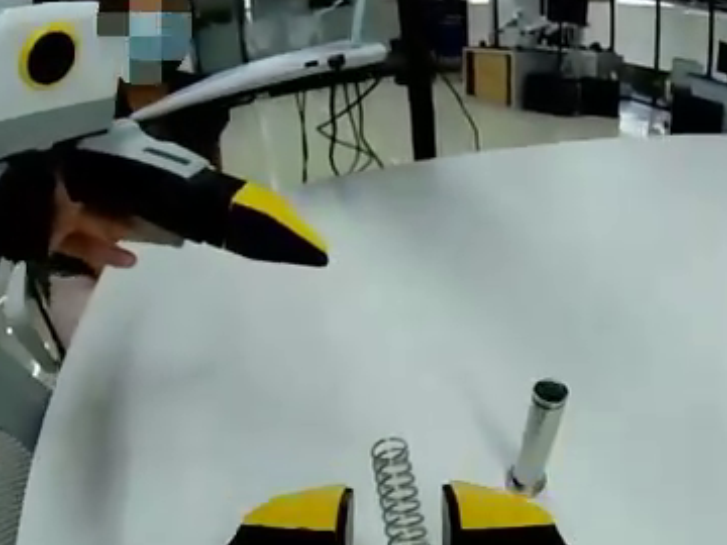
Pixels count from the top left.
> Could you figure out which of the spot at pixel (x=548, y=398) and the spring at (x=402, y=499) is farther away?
My answer is the spring at (x=402, y=499).
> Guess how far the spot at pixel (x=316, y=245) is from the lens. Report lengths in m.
Roughly 0.175 m from the viewpoint.
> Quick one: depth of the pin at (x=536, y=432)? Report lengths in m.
About 0.126 m from the camera.
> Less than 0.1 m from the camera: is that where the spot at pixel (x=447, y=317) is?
No.
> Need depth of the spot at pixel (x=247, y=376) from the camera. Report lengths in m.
Close to 0.226 m.
